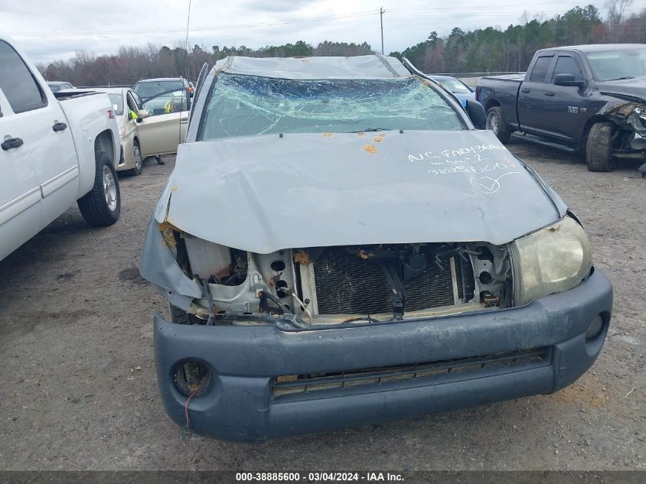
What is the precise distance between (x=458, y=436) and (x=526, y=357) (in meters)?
0.54

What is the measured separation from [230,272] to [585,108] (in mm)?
7175

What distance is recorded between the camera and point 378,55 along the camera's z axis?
189 inches

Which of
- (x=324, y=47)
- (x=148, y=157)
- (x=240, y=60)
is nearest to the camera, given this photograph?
(x=240, y=60)

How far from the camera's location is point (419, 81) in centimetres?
416

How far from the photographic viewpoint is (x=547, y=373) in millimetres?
2304

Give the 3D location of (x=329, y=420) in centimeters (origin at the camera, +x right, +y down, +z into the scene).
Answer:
(3, 70, 213)

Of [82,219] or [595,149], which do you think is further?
[595,149]

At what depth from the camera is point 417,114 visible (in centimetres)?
369

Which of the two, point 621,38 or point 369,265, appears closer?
point 369,265

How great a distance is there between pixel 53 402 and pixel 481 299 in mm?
2287

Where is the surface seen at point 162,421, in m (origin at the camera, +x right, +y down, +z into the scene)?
(-0.81, 0.91, 2.73)

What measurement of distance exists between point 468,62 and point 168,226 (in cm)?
4105

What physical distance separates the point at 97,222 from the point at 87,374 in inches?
124

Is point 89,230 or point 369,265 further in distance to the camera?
point 89,230

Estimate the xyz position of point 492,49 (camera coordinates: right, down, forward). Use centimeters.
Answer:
(1208, -1375, 3855)

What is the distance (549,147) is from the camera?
9364 millimetres

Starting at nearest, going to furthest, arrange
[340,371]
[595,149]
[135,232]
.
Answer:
[340,371], [135,232], [595,149]

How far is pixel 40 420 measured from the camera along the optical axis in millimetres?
2743

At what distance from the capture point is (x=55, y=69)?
38.2 metres

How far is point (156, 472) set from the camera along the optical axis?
7.83 feet

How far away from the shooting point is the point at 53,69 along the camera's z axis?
3811cm

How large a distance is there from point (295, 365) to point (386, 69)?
10.3 feet
